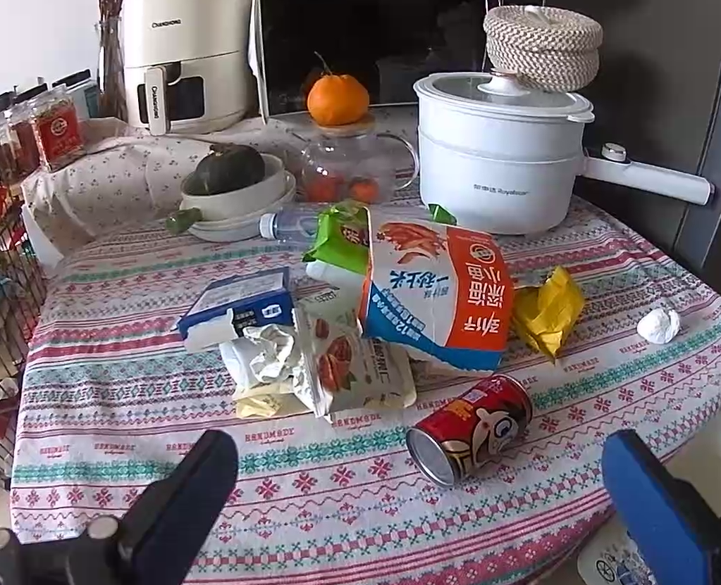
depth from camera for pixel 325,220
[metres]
0.375 m

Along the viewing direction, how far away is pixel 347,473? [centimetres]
30.0 cm

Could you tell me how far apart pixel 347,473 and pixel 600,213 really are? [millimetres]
548 mm

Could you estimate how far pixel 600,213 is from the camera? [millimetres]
594 mm

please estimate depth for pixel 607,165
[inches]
19.4 in

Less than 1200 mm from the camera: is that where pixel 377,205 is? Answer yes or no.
yes

